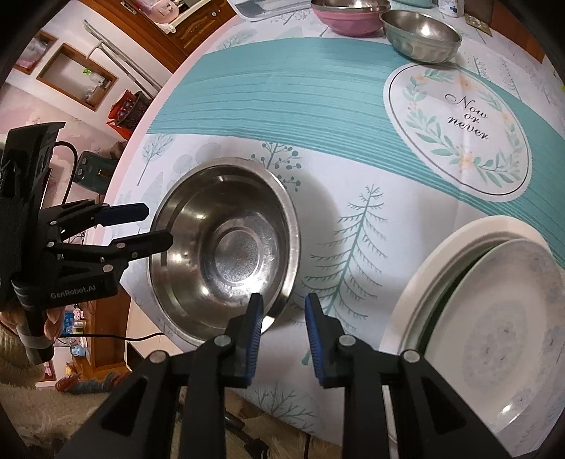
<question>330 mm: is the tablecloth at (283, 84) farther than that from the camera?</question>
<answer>No.</answer>
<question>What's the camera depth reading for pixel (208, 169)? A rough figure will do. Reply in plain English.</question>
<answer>166 mm, roughly.</answer>
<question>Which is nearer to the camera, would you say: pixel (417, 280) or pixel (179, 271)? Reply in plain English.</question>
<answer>It's pixel (417, 280).</answer>
